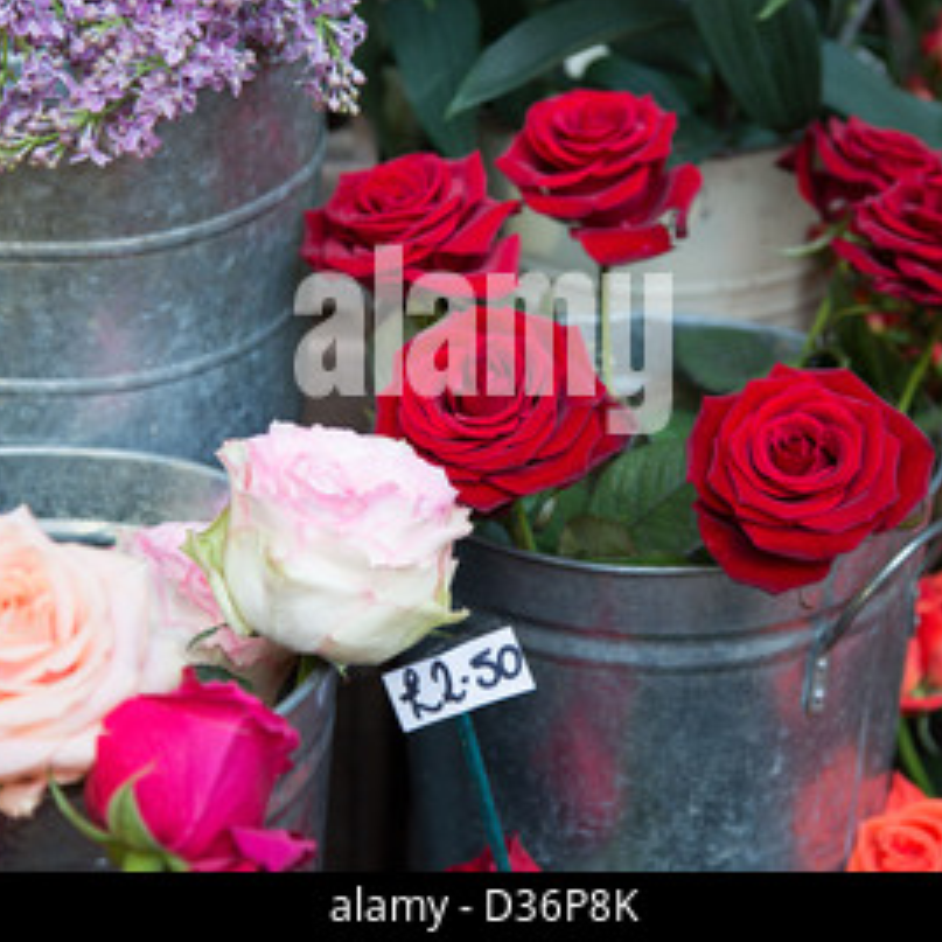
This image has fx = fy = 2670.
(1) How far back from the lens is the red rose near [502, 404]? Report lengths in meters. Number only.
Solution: 0.949
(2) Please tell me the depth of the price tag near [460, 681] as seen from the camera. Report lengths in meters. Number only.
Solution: 0.974
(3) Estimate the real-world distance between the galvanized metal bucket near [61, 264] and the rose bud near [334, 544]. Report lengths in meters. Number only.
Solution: 0.237
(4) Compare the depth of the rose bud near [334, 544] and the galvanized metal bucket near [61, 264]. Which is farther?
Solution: galvanized metal bucket
